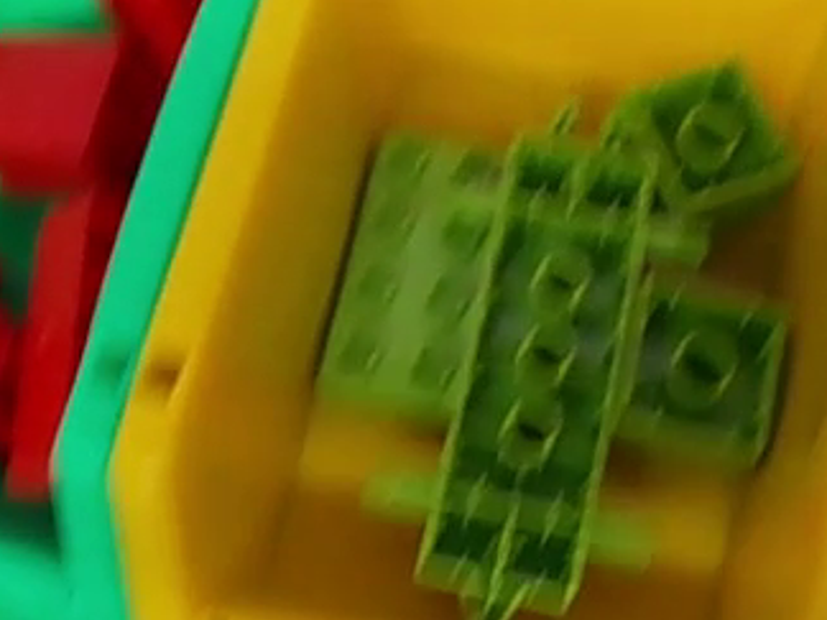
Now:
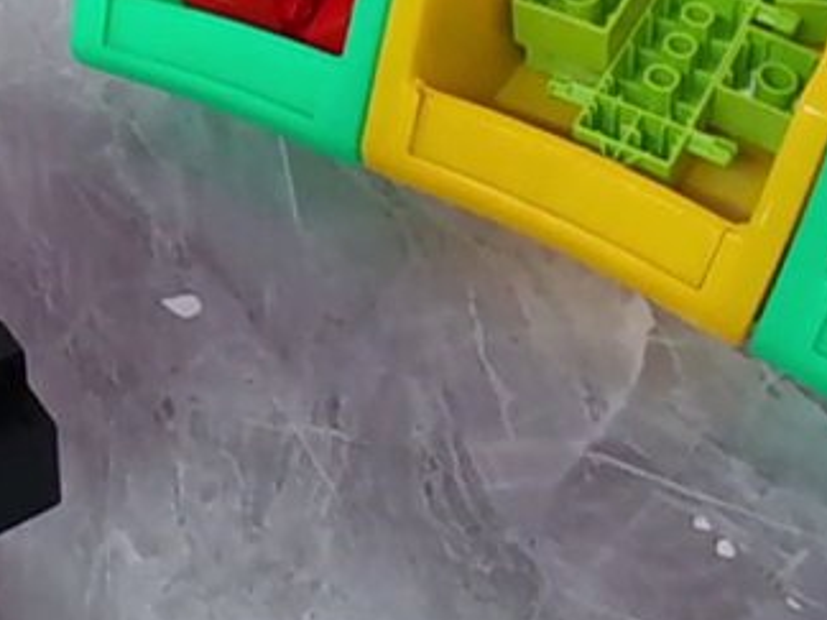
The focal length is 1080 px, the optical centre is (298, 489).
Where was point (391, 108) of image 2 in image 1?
out of view
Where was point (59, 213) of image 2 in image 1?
out of view
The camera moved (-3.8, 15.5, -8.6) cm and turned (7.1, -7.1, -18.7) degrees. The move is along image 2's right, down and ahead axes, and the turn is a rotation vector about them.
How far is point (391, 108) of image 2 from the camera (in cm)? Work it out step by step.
Same point in image 1: out of view, so can't triangulate
Depth by eye ≈ 28.2 cm
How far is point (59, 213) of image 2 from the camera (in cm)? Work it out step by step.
Same point in image 1: out of view, so can't triangulate
Depth by eye ≈ 35.5 cm
